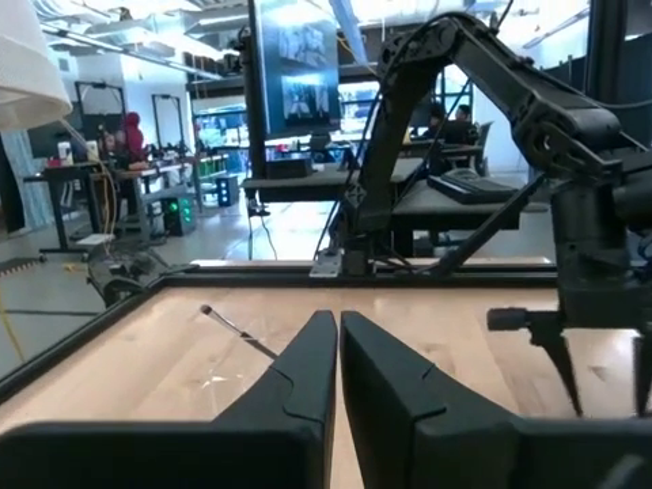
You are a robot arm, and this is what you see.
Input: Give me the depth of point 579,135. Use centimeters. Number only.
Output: 40
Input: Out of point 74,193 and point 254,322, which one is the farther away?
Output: point 74,193
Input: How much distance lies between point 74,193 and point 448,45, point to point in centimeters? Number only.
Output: 487
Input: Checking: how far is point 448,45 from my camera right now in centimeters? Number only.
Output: 52
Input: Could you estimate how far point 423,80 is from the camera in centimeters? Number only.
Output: 59
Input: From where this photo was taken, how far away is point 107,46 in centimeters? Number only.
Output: 477
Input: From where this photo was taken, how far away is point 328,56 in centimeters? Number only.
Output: 153
